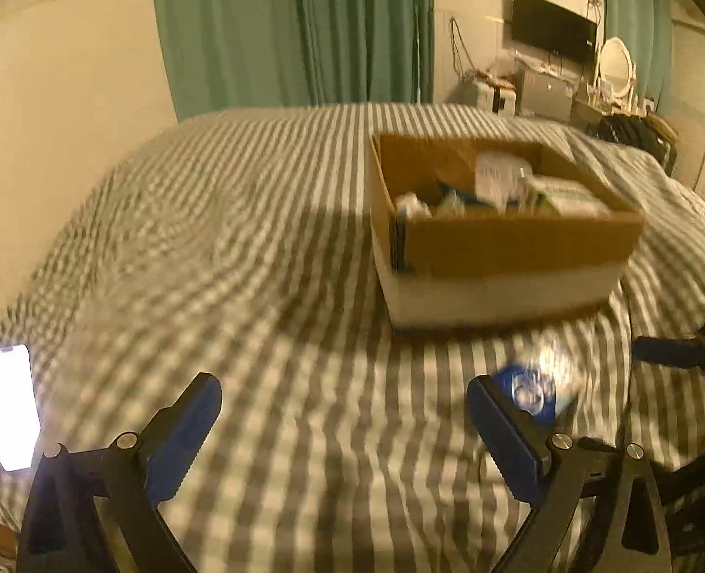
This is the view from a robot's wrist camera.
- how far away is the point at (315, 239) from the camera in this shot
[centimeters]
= 31.8
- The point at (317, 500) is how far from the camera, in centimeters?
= 11.9
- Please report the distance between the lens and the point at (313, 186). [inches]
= 15.5
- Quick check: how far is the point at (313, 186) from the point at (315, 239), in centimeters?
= 11.6
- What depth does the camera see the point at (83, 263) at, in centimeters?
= 32.2
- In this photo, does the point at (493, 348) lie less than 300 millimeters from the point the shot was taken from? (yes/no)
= yes
